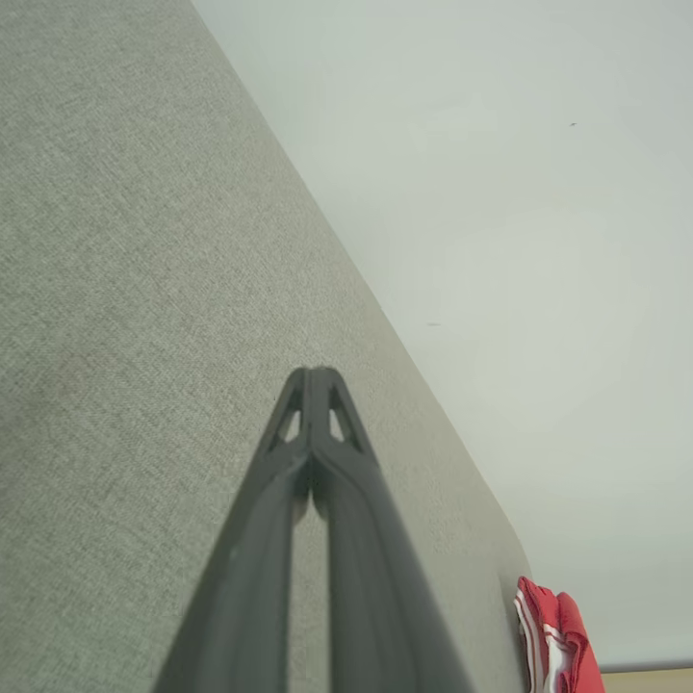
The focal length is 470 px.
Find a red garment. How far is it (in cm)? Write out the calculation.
Location: (564, 672)
Opposite edges: (525, 641), (585, 630)
Size in pixels = sqrt((585 - 525)**2 + (641 - 630)**2) = 61 px
Actual size ~ 6.1 cm
Depth = focal length * actual size / size in pixels = 470 * 6.1 / 61 = 47.0 cm
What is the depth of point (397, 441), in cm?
33.2
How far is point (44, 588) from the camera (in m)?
0.129
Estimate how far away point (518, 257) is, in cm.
58.0
